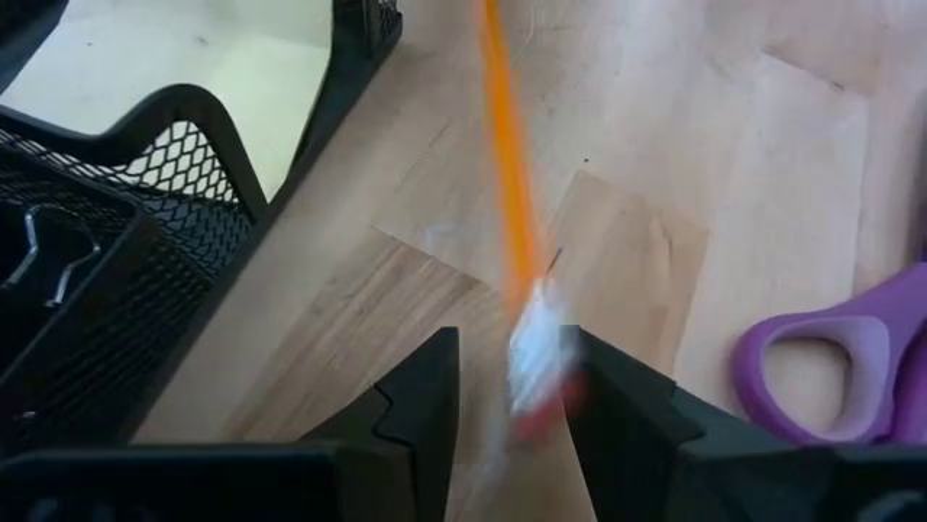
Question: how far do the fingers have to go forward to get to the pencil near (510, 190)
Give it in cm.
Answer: About 3.8 cm, forward only.

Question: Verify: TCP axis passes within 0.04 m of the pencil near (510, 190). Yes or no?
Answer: yes

